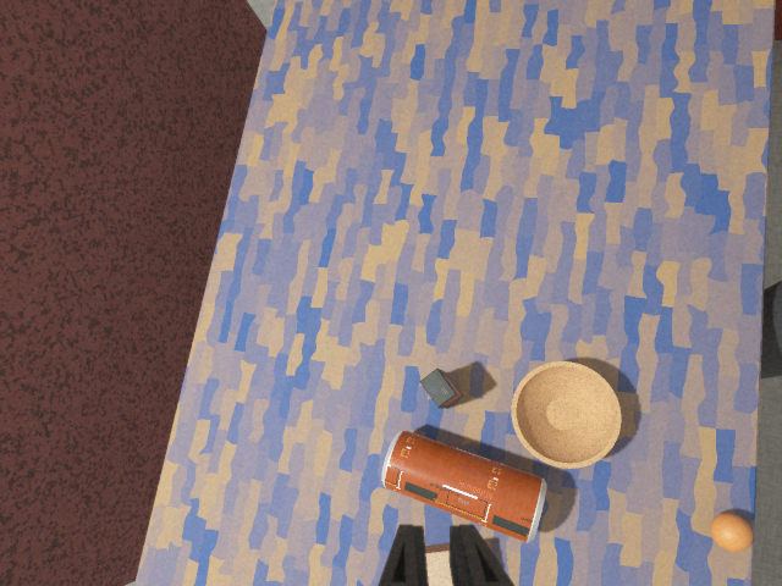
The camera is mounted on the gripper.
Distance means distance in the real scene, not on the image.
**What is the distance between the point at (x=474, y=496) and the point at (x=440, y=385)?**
approximately 9.3 centimetres

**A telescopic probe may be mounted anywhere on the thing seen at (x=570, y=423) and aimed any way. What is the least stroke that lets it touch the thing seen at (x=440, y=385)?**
approximately 4.5 centimetres

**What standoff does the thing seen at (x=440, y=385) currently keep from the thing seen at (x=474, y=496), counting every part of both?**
approximately 2.9 centimetres

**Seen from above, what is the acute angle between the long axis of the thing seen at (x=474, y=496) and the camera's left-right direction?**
approximately 18°

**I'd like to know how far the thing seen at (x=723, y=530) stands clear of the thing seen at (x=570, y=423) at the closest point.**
approximately 9.2 centimetres

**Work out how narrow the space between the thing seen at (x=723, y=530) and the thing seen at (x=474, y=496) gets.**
approximately 12.6 centimetres

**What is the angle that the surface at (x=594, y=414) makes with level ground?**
approximately 45°

